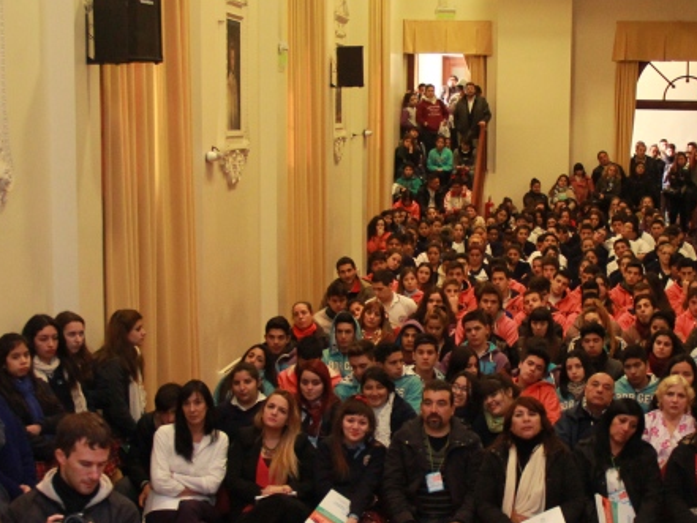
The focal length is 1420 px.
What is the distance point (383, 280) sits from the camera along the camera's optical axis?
1195 centimetres

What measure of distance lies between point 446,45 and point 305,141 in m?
10.0

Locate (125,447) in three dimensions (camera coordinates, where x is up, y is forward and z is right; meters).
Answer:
(-0.98, 7.54, -1.17)

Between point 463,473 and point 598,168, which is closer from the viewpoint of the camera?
point 463,473

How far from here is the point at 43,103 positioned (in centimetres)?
742

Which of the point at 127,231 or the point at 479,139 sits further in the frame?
the point at 479,139

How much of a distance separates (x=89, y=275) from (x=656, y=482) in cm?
327

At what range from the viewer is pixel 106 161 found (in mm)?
8011

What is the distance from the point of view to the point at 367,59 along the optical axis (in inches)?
733

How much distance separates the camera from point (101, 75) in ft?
26.0

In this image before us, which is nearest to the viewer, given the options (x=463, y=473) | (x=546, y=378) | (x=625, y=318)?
(x=463, y=473)

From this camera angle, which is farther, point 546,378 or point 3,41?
point 546,378

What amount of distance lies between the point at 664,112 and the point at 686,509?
18104 mm

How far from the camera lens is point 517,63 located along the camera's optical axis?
75.1ft

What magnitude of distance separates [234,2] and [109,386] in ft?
13.1

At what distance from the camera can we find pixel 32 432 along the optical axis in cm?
683

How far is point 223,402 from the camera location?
306 inches

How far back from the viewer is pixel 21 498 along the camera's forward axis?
513 centimetres

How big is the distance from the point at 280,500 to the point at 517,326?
4.17m

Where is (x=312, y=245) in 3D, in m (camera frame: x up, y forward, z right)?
(0.15, 13.88, -0.35)

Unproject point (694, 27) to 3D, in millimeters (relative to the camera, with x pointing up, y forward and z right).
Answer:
(3765, 22871, 5570)

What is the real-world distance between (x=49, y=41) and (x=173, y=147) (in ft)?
5.53

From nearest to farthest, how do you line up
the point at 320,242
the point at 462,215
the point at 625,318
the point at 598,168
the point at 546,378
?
the point at 546,378, the point at 625,318, the point at 320,242, the point at 462,215, the point at 598,168
